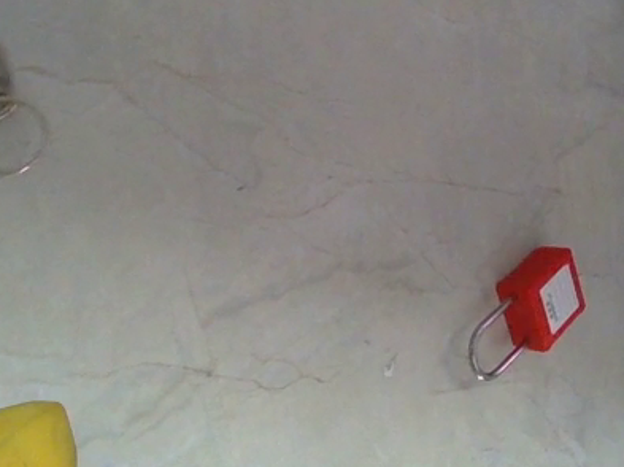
Which side edge of the image, left or right, would the red padlock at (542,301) reach if pushed sideways along the longest route out?
1: right
2: left
2
If the red padlock were pushed a little toward the right edge of the frame, would it get farther from the centre?
1: no
2: yes
2
